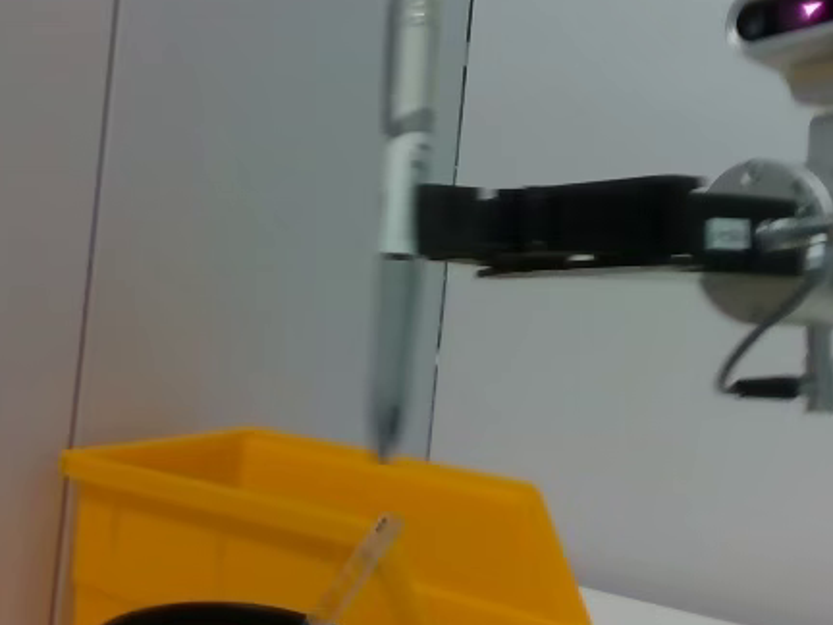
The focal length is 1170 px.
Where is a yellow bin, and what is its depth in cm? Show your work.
Pixel: (240, 516)
Edge pixels: (74, 555), (562, 555)
Apparent size = 562 - 74 = 488 px
True size ≈ 23.2 cm
Depth = focal length × true size / apparent size = 1170 × 23.2 / 488 = 55.6 cm
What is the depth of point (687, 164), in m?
0.877
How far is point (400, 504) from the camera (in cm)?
61.5
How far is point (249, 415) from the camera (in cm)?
72.3
